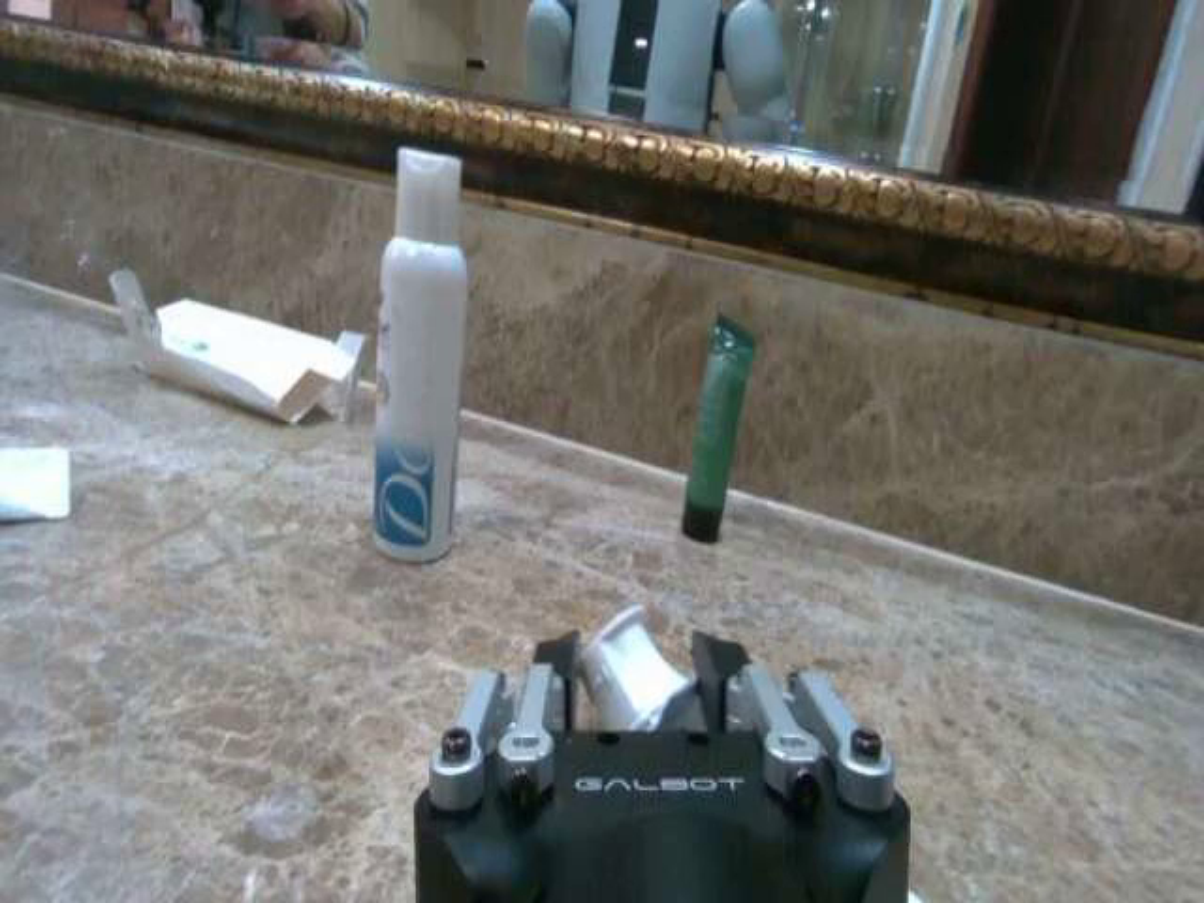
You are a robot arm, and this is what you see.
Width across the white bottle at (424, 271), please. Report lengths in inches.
1.4 in
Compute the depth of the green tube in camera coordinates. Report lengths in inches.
13.8 in
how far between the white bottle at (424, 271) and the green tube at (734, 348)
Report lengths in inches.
6.9 in
